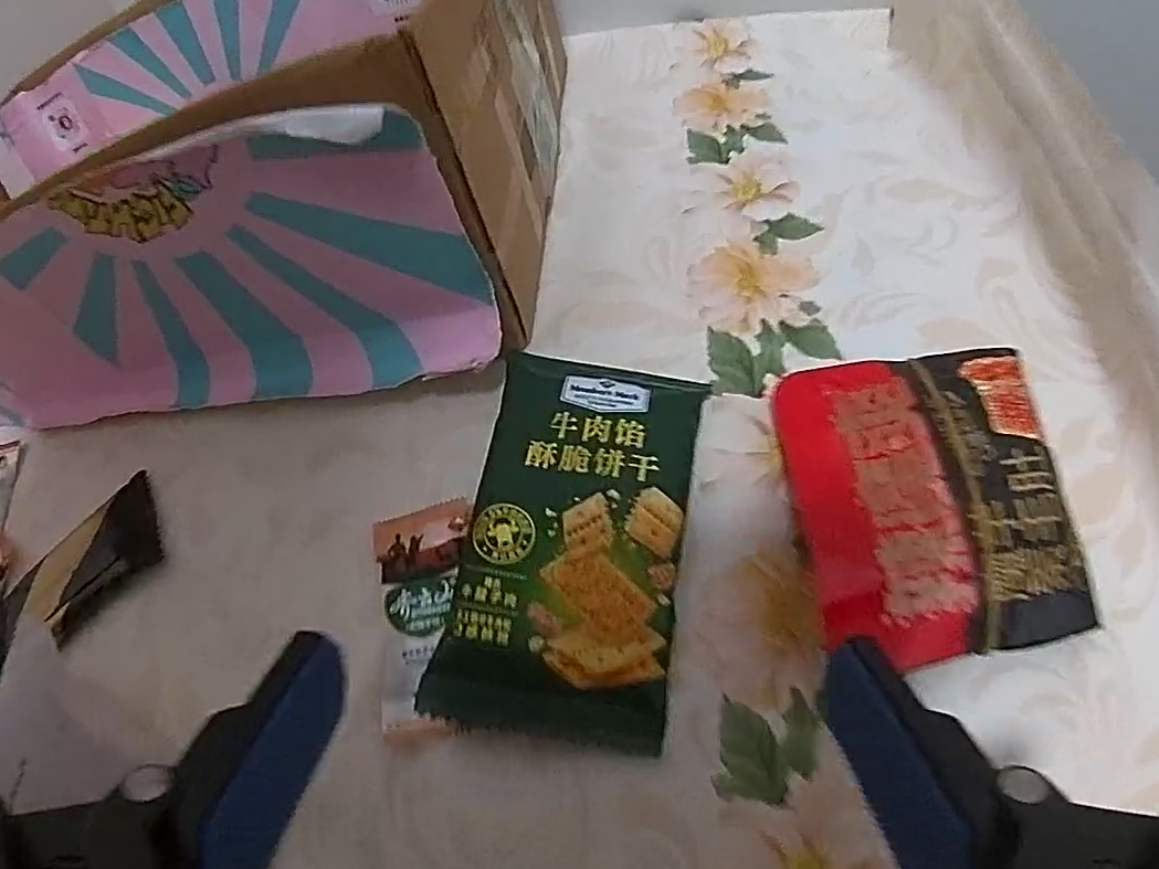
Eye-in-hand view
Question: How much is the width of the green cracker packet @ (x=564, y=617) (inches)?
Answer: Approximately 1.8in.

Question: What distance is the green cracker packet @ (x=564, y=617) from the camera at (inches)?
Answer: Approximately 5.5in.

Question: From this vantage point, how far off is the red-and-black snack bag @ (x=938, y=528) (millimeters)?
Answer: 125mm.

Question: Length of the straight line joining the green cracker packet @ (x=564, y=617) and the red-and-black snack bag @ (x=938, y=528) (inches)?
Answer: Roughly 3.2in.

